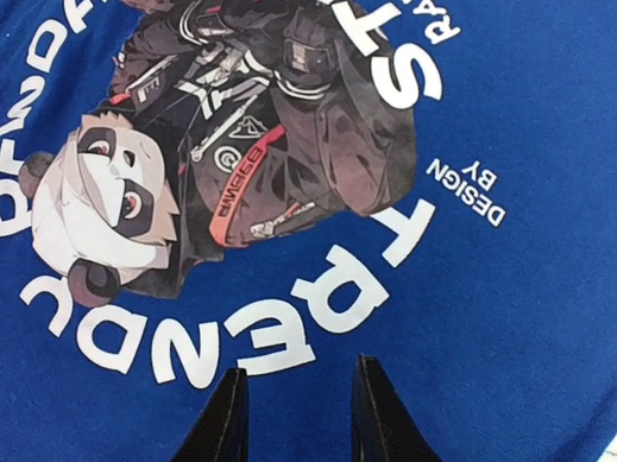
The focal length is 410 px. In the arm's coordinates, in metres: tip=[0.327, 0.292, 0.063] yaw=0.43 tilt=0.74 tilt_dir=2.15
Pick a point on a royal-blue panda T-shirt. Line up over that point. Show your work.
Royal-blue panda T-shirt: pixel (285, 138)
Where the gripper would land: (306, 355)
Gap right in the picture ~ -0.007 m
Gap up in the picture ~ 0.083 m
Picture right, in the arm's axes = (cos(yaw), sin(yaw)) = (cos(0.43), sin(0.43)) = (0.909, 0.417)
Picture up, in the arm's axes = (-sin(yaw), cos(yaw)) = (-0.417, 0.909)
Move = gap right * picture right + gap up * picture up = -0.007 * (0.909, 0.417) + 0.083 * (-0.417, 0.909) = (-0.041, 0.073) m
Goal = tip + move = (0.327, 0.292) + (-0.041, 0.073) = (0.286, 0.365) m
Length of the move = sqrt((-0.041)**2 + 0.073**2) = 0.084 m
Already lined up (within 0.02 m)? 0.084 >= 0.02, so no
